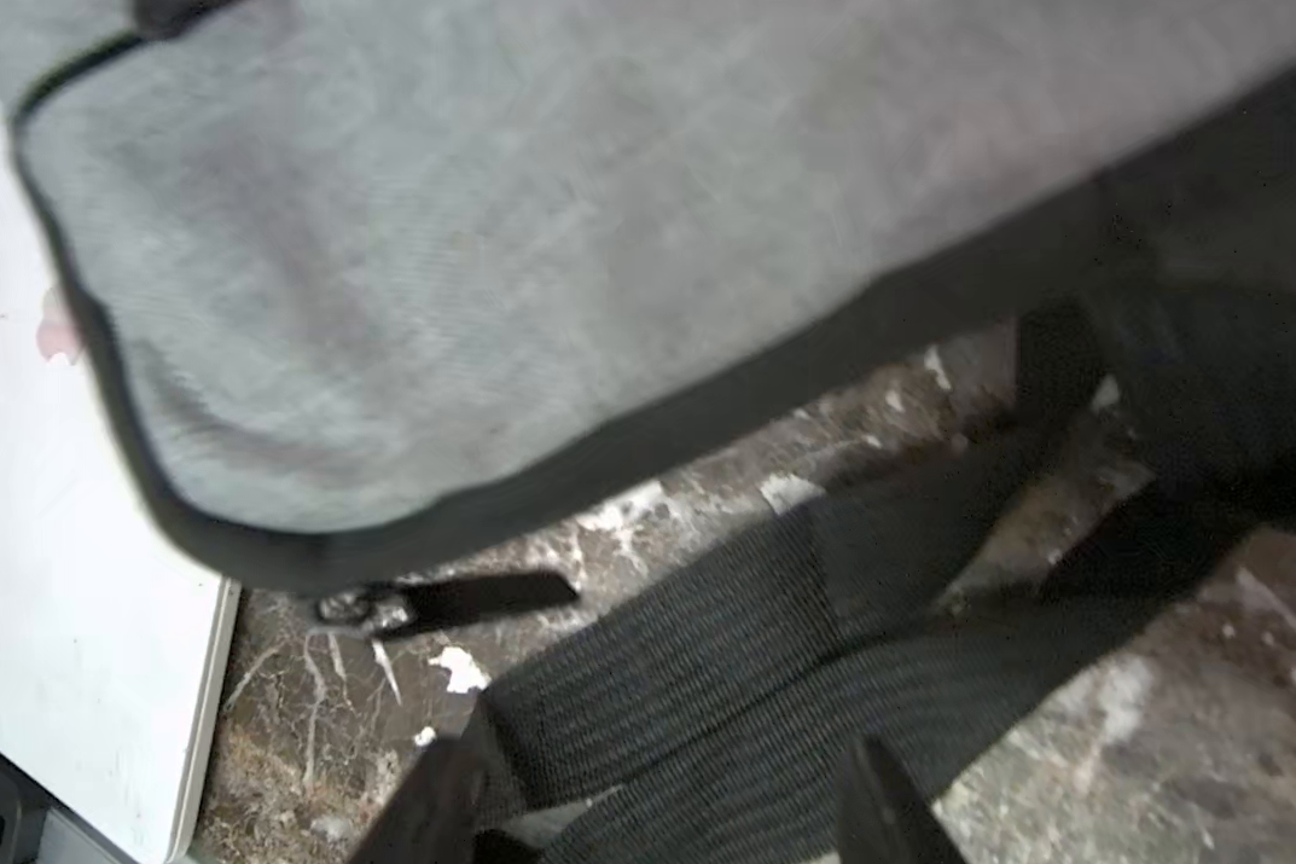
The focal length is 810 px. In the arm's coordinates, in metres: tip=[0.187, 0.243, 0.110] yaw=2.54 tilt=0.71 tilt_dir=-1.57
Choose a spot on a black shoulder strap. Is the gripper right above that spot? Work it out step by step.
Black shoulder strap: pixel (748, 682)
Going straight down, the gripper lands at: (838, 609)
Offset right in the image ≈ -0.022 m
Offset up in the image ≈ -0.017 m
Image right, in the arm's axes = (cos(yaw), sin(yaw)) = (cos(2.54), sin(2.54)) = (-0.824, 0.566)
Image up, in the arm's axes = (-sin(yaw), cos(yaw)) = (-0.566, -0.824)
Move = offset right × image right + offset up × image up = -0.022 × (-0.824, 0.566) + (-0.017) × (-0.566, -0.824) = (0.028, 0.002) m
New position = tip + move = (0.187, 0.243) + (0.028, 0.002) = (0.215, 0.245) m
Distance to move = √(0.028² + 0.002²) = 0.028 m
Lined up (within 0.02 m)? 0.028 ≥ 0.02, so no
